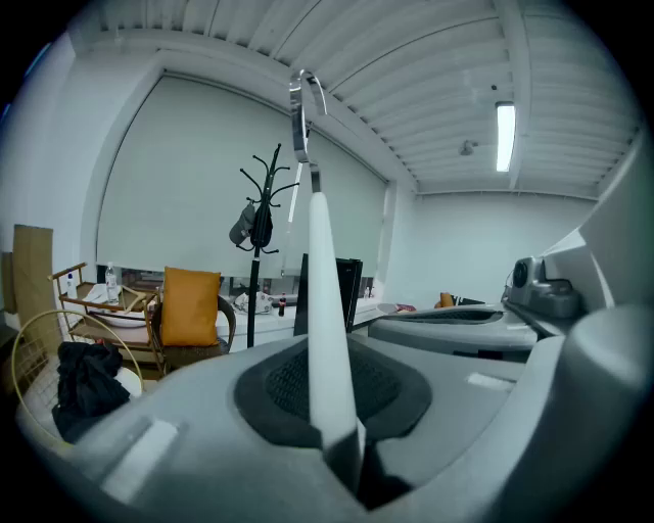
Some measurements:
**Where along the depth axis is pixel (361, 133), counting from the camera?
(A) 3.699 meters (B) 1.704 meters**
B

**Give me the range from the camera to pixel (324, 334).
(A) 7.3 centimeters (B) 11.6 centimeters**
A

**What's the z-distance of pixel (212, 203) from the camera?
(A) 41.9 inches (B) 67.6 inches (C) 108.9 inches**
A

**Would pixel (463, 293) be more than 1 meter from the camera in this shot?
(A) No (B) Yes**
B

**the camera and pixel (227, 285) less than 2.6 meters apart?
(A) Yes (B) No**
A

